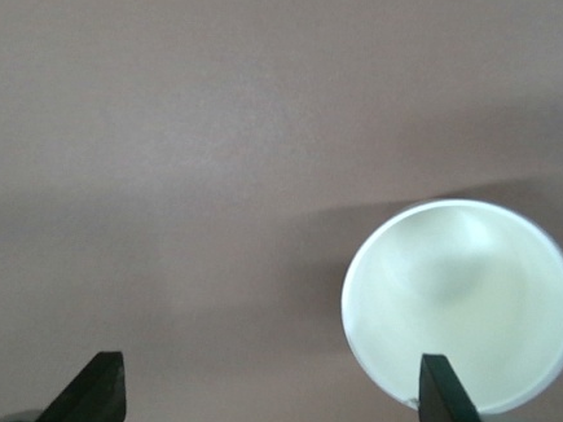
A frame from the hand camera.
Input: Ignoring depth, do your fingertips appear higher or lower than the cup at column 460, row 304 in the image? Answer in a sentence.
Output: In the image, the fingertips appear lower than the cup at column 460, row 304.
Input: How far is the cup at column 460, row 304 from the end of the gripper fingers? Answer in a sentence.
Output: I'd put it at 11.6 cm.
